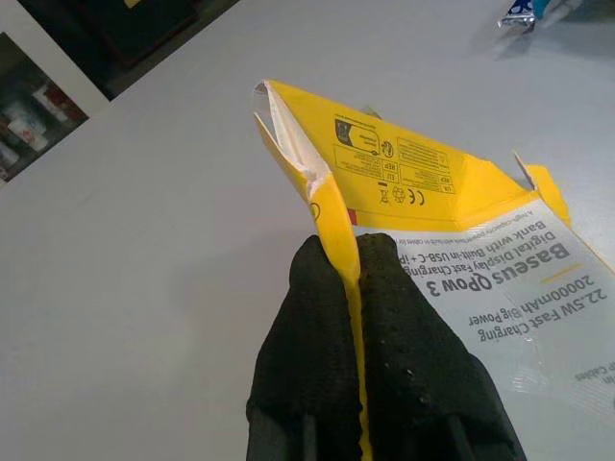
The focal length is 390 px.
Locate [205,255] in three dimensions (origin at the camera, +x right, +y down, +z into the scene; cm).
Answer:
(-6.6, 1.4, 24.1)

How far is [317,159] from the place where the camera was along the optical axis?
93mm

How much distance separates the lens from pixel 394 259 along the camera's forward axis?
80mm

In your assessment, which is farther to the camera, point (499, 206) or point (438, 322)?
point (499, 206)

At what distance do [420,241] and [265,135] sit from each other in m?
0.06

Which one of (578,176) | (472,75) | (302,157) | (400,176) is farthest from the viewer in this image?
(472,75)

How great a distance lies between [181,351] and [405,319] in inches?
6.38

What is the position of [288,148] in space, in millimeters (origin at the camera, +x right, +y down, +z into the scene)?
(-6, -20, 95)

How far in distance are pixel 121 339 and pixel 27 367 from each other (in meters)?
0.08

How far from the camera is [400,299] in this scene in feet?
0.23

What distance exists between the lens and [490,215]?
152mm

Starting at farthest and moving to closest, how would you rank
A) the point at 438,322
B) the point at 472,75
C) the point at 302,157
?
1. the point at 472,75
2. the point at 302,157
3. the point at 438,322

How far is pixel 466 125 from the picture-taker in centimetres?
22.8

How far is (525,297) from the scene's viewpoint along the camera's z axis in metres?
0.13

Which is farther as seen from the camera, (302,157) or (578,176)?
(578,176)

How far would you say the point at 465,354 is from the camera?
0.07m

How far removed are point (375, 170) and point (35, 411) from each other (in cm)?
23.5

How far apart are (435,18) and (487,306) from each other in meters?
0.28

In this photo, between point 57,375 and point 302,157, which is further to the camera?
point 57,375

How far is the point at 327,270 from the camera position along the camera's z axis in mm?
79

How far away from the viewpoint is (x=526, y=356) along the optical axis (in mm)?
113

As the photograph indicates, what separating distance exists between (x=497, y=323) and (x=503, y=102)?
0.16 metres

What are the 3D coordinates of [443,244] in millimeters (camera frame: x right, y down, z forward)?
(46, 4, 136)
